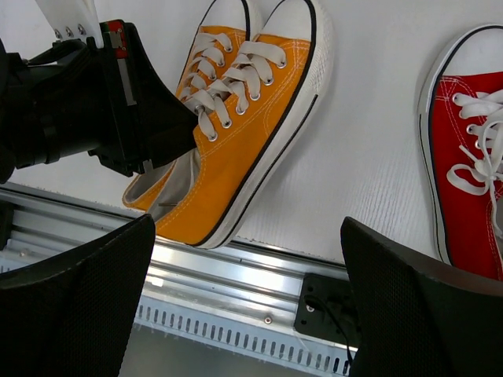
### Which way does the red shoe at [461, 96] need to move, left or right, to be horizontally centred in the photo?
left

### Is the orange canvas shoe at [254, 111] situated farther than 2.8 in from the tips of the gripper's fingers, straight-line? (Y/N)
Y.

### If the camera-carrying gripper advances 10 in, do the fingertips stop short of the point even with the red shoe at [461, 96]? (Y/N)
N.

